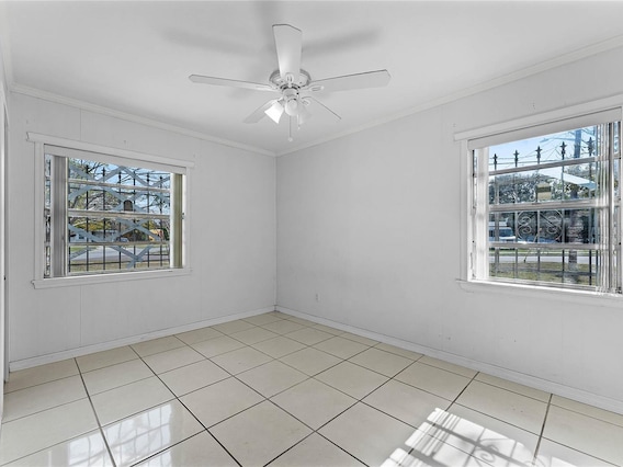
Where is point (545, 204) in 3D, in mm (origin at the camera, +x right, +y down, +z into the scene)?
(1988, -247, 2719)

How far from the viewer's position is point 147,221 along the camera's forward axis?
3707 mm

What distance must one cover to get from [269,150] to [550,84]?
349cm

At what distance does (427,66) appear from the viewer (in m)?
2.58

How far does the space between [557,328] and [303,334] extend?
99.1 inches

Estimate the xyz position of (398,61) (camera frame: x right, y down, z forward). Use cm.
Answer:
(69, -138, 251)

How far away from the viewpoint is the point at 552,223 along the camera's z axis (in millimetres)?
2690

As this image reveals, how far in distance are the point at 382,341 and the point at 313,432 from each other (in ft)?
6.08

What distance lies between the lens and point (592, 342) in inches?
94.9

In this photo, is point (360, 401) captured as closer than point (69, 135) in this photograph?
Yes

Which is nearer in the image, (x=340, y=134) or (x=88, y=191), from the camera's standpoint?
(x=88, y=191)

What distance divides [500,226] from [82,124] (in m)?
4.31

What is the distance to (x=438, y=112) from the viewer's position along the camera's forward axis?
322 centimetres

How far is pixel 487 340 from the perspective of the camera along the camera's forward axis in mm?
2905

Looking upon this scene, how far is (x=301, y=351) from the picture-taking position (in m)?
3.35

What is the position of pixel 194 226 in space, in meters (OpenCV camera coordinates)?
(-1.57, -0.09, 4.05)

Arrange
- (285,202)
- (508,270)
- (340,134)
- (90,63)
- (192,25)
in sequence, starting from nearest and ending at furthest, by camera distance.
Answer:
(192,25)
(90,63)
(508,270)
(340,134)
(285,202)

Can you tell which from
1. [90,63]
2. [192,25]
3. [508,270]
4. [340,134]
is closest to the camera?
[192,25]

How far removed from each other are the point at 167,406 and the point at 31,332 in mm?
1727

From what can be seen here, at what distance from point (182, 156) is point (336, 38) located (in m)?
2.57

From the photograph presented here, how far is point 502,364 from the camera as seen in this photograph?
9.24 feet

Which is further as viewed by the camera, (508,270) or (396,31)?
(508,270)

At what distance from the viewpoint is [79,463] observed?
5.50 feet
